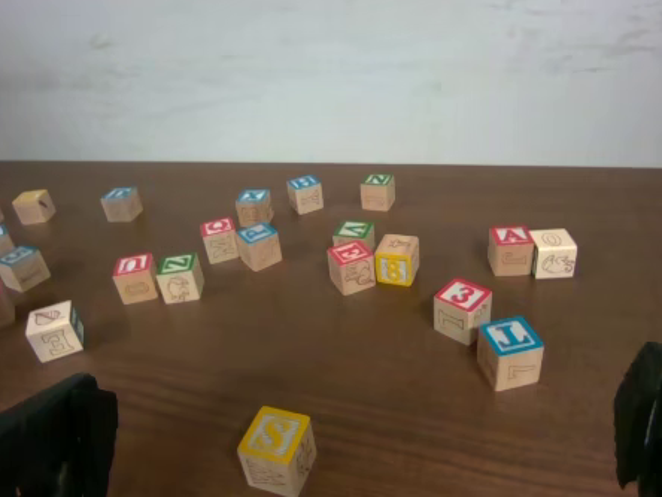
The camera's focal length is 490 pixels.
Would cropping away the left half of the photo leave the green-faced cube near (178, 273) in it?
No
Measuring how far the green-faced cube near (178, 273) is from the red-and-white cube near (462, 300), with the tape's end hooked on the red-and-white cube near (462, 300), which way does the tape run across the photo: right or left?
Left
